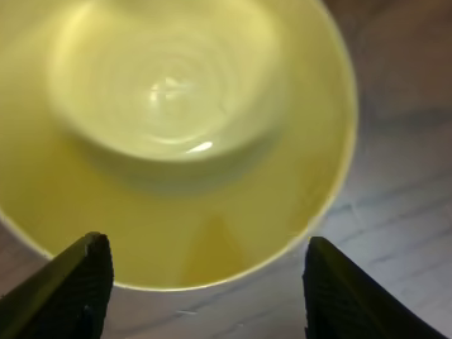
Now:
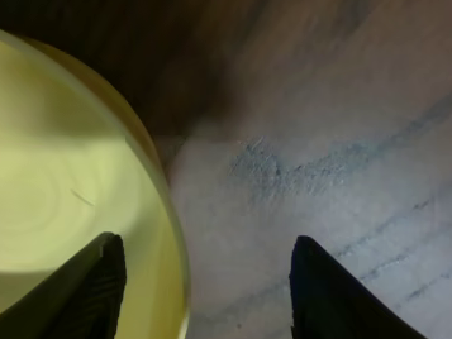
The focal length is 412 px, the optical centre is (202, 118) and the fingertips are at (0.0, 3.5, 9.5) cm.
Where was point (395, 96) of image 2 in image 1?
out of view
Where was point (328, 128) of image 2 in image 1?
[415, 89]
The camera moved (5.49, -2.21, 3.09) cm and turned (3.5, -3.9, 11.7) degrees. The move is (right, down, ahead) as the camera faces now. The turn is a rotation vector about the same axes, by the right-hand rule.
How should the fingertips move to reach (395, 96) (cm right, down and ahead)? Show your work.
Match in image 1: out of view, so can't triangulate
Depth by eye ≈ 12.0 cm
Right of the camera = (x - centre x) · depth / focal length = (395 - 202) · 12.0 / 412 = 5.6 cm
Down from the camera = (y - centre y) · depth / focal length = (96 - 118) · 12.0 / 412 = -0.6 cm
From the fingertips = (right, down, depth) - fingertips = (5.6, -0.6, 12.0) - (0.0, 3.5, 9.5) = (5.6, -4.1, 2.5) cm
Would closing now pinch that exact spot? no
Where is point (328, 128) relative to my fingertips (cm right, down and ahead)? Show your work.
Match in image 1: (415, 89)
Lens distortion: small
With the camera's turn undone = (415, 89) rotated by (-3.5, 3.9, -11.7) degrees = (442, 67)
Parallax in x = 442 - 328 = 114 px
Pixels from centre = 442 - 202 = 240 px
Depth = (focal length · move right - pixels from centre · move ahead) / parallax = (412 · 5.49 - 240 · 3.09) / 114 = (2261.88 - 741.6) / 114 = 1520.28 / 114 = 13.3 cm
Right of the camera = (x - centre x) · depth / focal length = (328 - 202) · 13.3 / 412 = 4.1 cm
Down from the camera = (y - centre y) · depth / focal length = (128 - 118) · 13.3 / 412 = 0.3 cm
From the fingertips = (right, down, depth) - fingertips = (4.1, 0.3, 13.3) - (0.0, 3.5, 9.5) = (4.1, -3.2, 3.8) cm
Would closing now pinch that exact spot? no
